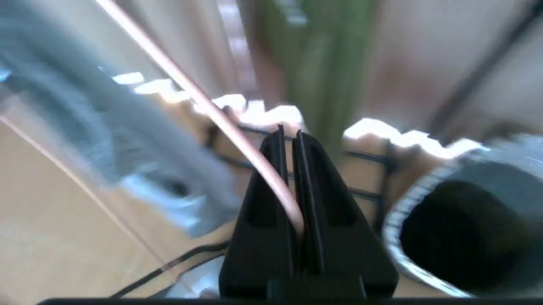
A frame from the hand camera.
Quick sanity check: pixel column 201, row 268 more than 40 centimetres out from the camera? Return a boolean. True
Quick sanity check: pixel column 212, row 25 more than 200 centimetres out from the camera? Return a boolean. False
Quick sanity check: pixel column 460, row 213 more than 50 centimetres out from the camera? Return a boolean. True
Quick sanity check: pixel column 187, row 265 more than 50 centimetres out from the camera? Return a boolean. True
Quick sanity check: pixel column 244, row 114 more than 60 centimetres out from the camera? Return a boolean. True
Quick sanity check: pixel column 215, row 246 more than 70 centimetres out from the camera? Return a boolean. True
